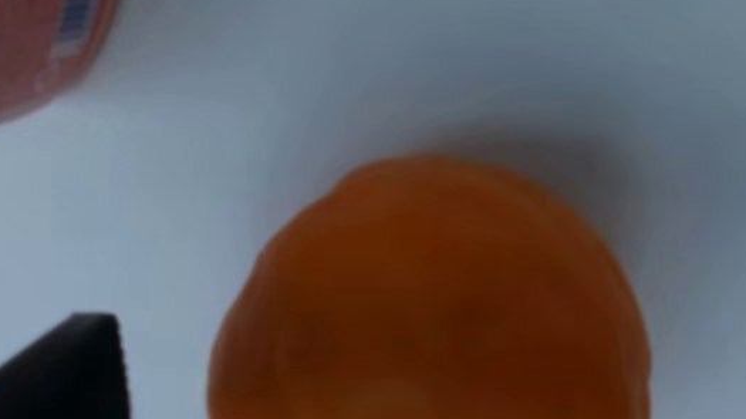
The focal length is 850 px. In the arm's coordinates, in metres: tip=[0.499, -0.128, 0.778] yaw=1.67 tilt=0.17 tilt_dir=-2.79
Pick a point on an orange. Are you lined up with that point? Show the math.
Orange: pixel (429, 311)
Where the gripper would land: (446, 352)
Gap right in the picture ≈ -0.003 m
Gap up in the picture ≈ 0.004 m
Picture right, in the arm's axes = (cos(yaw), sin(yaw)) = (cos(1.67), sin(1.67)) = (-0.099, 0.995)
Picture up, in the arm's axes = (-sin(yaw), cos(yaw)) = (-0.995, -0.099)
Move = gap right * picture right + gap up * picture up = -0.003 * (-0.099, 0.995) + 0.004 * (-0.995, -0.099) = (-0.004, -0.003) m
Target = tip + move = (0.499, -0.128) + (-0.004, -0.003) = (0.495, -0.131) m
Length of the move = sqrt((-0.004)^2 + (-0.003)^2) = 0.005 m
Lined up (within 0.02 m)? 0.005 < 0.02, so yes
